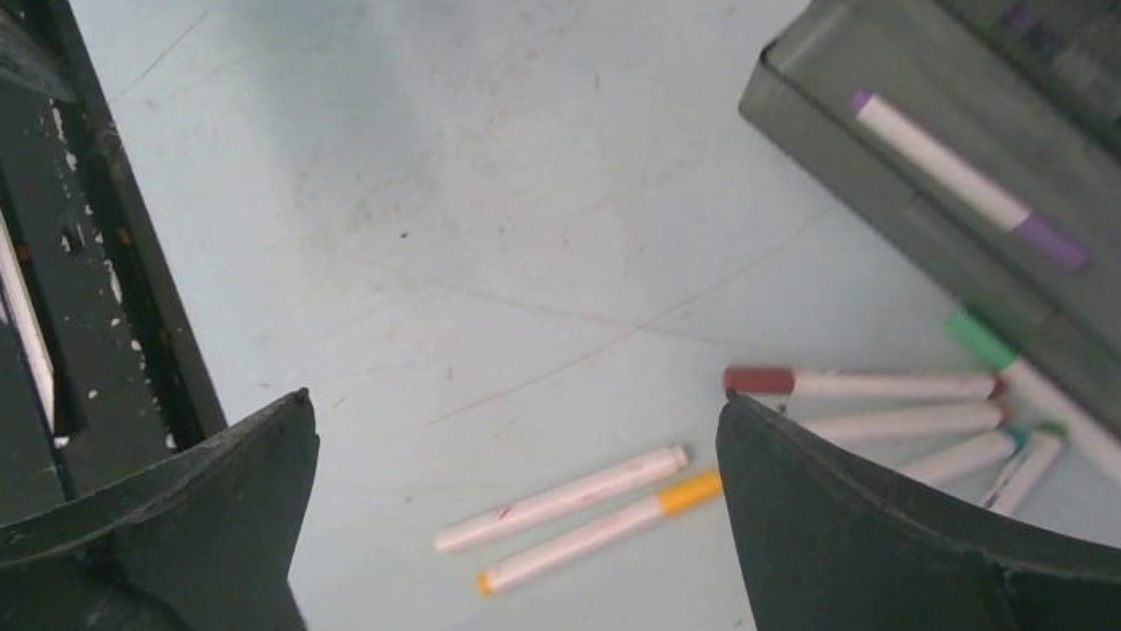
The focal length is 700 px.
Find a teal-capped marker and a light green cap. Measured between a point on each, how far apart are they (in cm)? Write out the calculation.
Teal-capped marker: at (1102, 448), depth ~ 29.9 cm
Light green cap: at (965, 329), depth ~ 31.4 cm
Offset across the image ~ 7.3 cm
Depth offset = 31.4 - 29.9 = 1.5 cm
Straight-line distance = sqrt(offset across the image**2 + depth offset**2) = sqrt(7.3**2 + 1.5**2) = 7.5 cm
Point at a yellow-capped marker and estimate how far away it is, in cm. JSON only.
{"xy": [695, 490], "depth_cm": 31.4}
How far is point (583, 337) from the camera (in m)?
0.337
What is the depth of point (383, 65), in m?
0.364
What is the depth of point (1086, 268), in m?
0.311
